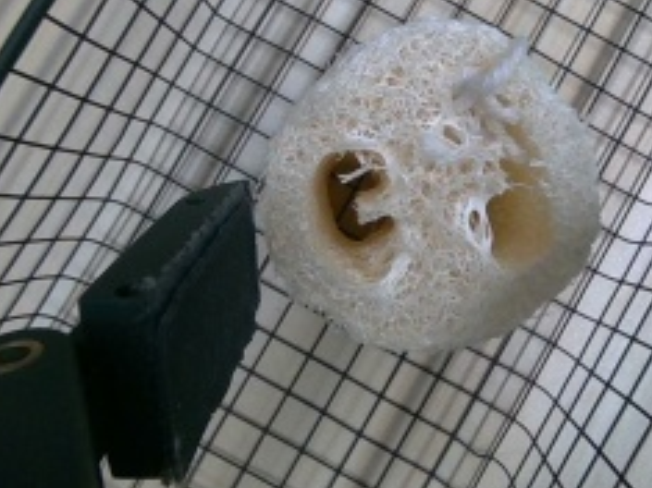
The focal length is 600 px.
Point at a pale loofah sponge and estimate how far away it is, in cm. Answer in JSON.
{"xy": [428, 209], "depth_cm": 10.7}
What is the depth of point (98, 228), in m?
0.183
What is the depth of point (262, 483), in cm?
18.1
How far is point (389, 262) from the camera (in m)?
0.110
